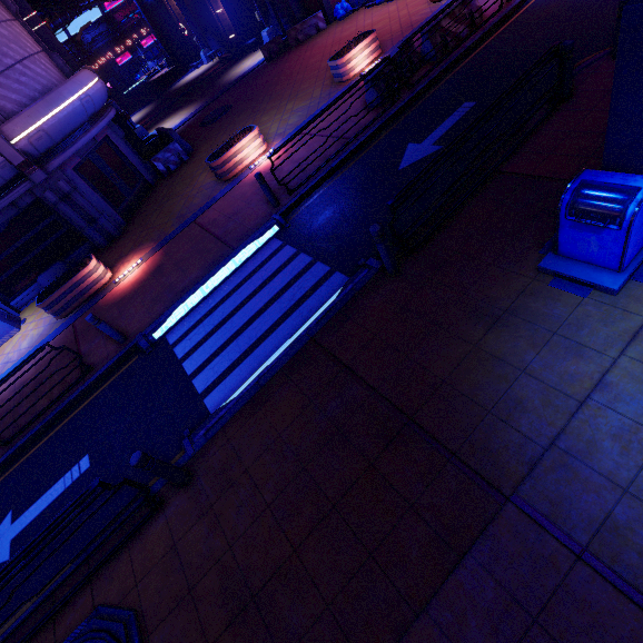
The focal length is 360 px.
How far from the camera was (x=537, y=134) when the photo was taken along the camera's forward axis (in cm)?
718

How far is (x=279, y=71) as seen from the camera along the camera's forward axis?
19781 millimetres

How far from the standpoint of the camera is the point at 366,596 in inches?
154

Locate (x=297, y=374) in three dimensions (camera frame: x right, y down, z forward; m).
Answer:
(-0.41, 0.90, 6.17)

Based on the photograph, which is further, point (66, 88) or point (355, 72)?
point (355, 72)

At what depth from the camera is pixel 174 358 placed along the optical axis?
27.2 feet

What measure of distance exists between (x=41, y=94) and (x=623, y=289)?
17.2 m

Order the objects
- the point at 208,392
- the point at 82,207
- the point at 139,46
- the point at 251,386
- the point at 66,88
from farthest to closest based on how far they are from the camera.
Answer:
the point at 139,46 > the point at 82,207 > the point at 66,88 > the point at 208,392 > the point at 251,386

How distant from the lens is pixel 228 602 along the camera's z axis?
4494 mm

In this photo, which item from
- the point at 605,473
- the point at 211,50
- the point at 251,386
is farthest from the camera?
the point at 211,50

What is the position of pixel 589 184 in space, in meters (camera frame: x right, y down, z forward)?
(3.41, -1.76, 4.46)

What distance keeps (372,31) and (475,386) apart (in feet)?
50.2

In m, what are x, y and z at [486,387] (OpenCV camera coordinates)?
(2.16, 0.86, 4.66)

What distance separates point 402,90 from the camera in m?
11.3

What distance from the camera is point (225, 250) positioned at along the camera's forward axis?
9929 mm

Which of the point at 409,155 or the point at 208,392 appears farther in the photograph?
the point at 409,155

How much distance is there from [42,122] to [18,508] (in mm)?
11447

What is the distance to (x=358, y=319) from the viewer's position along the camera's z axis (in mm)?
6300

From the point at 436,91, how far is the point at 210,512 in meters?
12.3

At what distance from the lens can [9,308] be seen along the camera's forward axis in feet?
44.8

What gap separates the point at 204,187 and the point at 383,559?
13521 mm

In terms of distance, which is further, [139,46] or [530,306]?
[139,46]

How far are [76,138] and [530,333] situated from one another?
1555cm
